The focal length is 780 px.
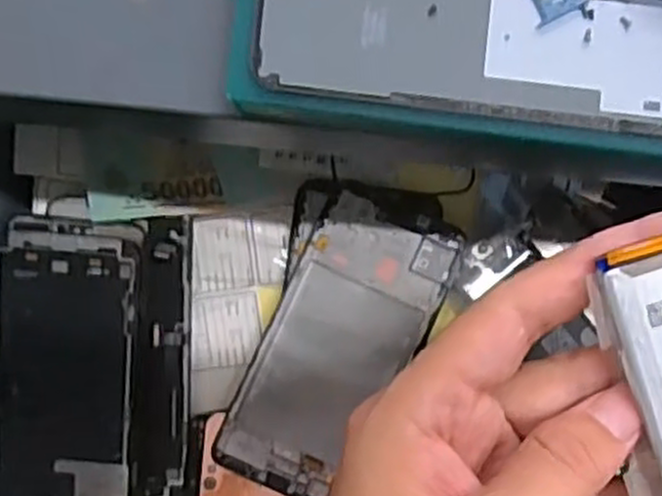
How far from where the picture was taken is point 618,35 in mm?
253

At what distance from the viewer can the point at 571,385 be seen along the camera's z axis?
215 mm

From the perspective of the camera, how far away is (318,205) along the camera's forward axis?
1.345 feet

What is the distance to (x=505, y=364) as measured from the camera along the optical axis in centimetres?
20.8

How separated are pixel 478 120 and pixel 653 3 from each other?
6.8 centimetres

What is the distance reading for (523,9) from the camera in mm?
257

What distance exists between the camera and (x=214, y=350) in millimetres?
423

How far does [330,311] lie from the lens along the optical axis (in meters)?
0.398

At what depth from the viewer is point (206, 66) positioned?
288 mm

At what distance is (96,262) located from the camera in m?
0.409

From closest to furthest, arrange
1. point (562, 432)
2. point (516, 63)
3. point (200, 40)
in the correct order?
point (562, 432) → point (516, 63) → point (200, 40)

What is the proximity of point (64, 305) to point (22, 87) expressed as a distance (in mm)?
146

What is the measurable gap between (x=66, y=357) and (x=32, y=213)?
8.0cm

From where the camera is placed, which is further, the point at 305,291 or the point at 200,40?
the point at 305,291

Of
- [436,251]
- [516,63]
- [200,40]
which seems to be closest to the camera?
[516,63]

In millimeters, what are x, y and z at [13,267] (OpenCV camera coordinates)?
(-151, 12, 419)

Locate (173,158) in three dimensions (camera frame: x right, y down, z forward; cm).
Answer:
(-7.5, -4.1, 41.8)

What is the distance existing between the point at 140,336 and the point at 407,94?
0.696 ft

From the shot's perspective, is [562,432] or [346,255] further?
[346,255]

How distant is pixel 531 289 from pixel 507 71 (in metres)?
0.080

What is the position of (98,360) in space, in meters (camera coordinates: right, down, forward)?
(-0.112, 0.057, 0.407)

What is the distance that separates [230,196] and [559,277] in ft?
0.801

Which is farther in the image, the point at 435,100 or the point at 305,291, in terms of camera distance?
the point at 305,291
